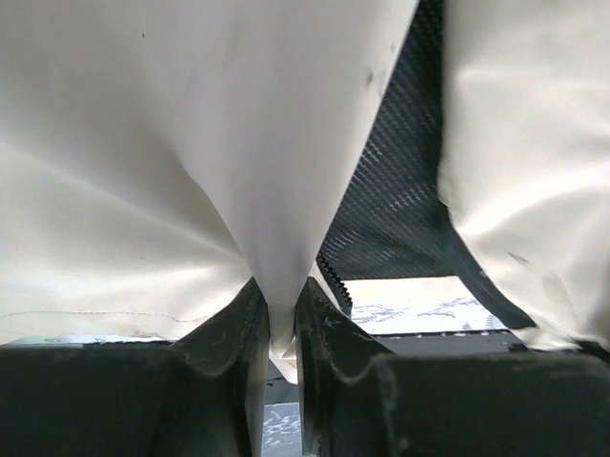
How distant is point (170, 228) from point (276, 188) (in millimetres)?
50

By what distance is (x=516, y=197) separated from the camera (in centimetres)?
15.0

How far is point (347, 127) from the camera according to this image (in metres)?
0.136

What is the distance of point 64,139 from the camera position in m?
0.124

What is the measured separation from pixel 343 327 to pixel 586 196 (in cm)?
10.4

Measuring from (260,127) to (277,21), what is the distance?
0.033m

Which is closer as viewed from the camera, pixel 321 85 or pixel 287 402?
pixel 321 85

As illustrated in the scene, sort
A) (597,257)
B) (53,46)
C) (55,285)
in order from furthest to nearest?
(55,285), (597,257), (53,46)

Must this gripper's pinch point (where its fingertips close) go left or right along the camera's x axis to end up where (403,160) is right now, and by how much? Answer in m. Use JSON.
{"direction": "right", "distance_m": 0.044}

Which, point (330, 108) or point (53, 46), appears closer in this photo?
point (53, 46)

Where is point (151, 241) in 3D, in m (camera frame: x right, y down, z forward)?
(-0.063, 0.005, 0.166)

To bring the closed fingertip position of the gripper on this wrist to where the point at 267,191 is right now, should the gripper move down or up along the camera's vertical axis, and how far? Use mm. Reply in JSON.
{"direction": "up", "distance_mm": 33}

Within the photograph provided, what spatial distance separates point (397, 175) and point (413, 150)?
0.042ft

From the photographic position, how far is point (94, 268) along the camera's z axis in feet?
0.567

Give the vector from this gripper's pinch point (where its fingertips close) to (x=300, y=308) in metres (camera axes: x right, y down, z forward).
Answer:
(0.005, 0.002, -0.035)

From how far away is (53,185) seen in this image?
136 millimetres

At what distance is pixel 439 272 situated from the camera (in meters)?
0.234

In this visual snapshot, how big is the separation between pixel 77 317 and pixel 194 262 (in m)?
0.072

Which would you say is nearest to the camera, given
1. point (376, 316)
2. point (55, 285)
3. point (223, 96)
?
point (223, 96)

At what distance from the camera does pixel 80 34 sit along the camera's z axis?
101mm

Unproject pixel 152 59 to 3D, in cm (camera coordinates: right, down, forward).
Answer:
(-4.2, -4.6, 11.1)

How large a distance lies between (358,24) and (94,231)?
0.121 meters

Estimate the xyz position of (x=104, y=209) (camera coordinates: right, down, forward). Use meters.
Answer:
(-0.074, -0.007, 0.149)

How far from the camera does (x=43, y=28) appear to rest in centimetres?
9.9

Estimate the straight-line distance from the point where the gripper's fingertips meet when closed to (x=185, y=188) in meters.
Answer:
0.051

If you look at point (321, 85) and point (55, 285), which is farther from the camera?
point (55, 285)

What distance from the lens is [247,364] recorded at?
7.5cm
